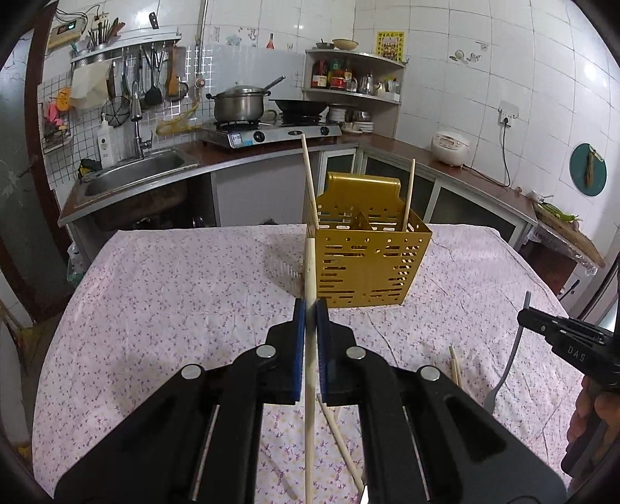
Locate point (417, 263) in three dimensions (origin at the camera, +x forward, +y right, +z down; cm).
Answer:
(30.3, 14.7, 2.3)

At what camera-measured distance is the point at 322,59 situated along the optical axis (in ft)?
4.498

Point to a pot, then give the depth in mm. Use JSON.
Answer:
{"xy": [240, 104], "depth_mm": 918}

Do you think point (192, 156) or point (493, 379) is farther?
point (192, 156)

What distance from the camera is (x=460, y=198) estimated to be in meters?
1.029

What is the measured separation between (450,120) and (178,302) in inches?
72.75

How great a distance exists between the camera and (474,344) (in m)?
0.278

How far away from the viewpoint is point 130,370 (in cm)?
20.0

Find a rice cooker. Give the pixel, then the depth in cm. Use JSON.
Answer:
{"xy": [451, 147], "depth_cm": 111.9}

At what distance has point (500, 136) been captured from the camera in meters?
1.091

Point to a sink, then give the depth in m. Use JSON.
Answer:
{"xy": [135, 174], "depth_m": 0.727}

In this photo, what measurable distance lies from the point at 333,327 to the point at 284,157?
1.127 m

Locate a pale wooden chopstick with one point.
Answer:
(309,267)

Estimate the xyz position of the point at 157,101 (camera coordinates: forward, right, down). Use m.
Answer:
(0.809, -0.727, -0.692)

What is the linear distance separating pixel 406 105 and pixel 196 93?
4.848 ft

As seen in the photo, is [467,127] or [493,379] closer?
[493,379]

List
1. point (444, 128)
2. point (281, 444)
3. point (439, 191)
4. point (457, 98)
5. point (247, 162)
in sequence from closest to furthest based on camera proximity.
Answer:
point (281, 444) → point (247, 162) → point (439, 191) → point (457, 98) → point (444, 128)

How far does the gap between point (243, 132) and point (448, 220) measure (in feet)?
3.609

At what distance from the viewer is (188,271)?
1.162ft

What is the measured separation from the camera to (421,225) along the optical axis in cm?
30.0

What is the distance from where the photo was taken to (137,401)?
0.174m

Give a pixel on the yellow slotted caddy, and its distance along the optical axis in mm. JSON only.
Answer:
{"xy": [368, 264], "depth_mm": 291}
